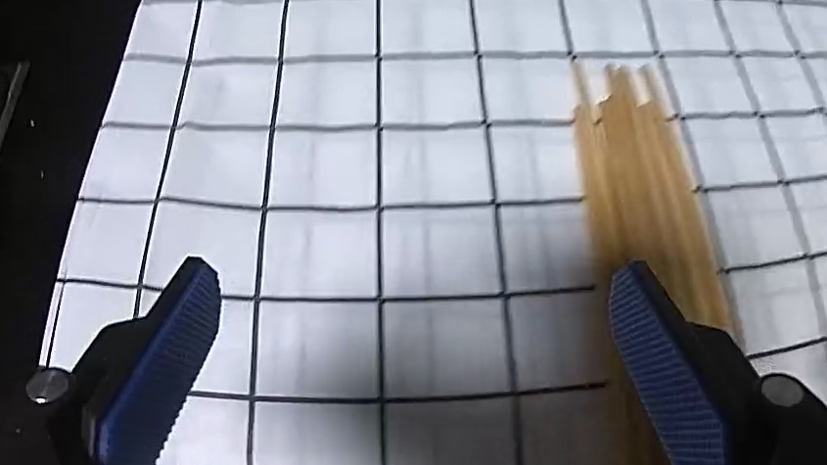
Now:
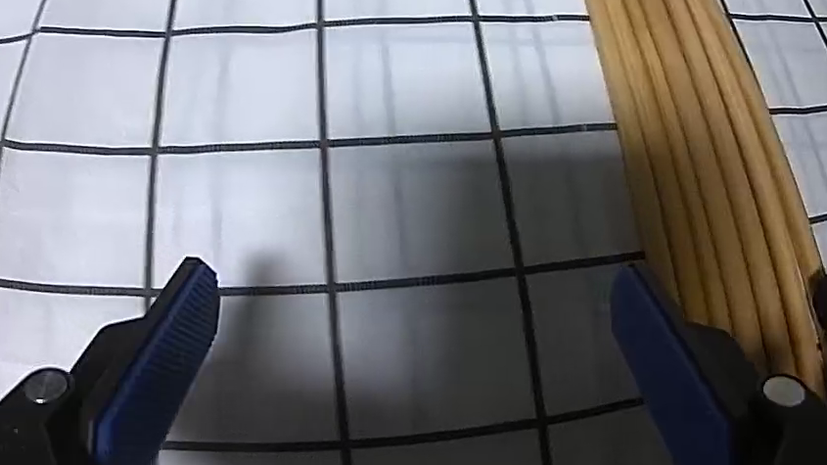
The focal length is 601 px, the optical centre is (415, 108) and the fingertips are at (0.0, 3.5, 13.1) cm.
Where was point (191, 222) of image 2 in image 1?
[284, 350]
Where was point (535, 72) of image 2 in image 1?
[538, 246]
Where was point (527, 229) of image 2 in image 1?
[522, 362]
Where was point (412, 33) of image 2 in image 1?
[447, 216]
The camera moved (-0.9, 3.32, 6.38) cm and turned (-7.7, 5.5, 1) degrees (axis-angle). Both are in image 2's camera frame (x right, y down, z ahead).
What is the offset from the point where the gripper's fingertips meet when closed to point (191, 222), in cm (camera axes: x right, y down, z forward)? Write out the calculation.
In image 1: (284, 350)
Lens distortion: too large to triangulate
Estimated depth ≈ 14.5 cm
Right of the camera ≈ -5.8 cm
Down from the camera ≈ 2.9 cm
From the fingertips = (right, down, depth) − fingertips = (-5.8, 2.9, 14.5) − (0.0, 3.5, 13.1) = (-5.8, -0.6, 1.4) cm
Between the fingers? no
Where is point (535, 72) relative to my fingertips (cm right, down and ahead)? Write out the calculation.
In image 1: (538, 246)
Lens distortion: too large to triangulate
Estimated depth ≈ 17.5 cm
Right of the camera = (x − centre x) × depth / focal length = (535 − 415) × 17.5 / 601 = 3.5 cm
Down from the camera = (y − centre y) × depth / focal length = (72 − 108) × 17.5 / 601 = -1.0 cm
From the fingertips = (right, down, depth) − fingertips = (3.5, -1.0, 17.5) − (0.0, 3.5, 13.1) = (3.5, -4.5, 4.4) cm
Between the fingers? no
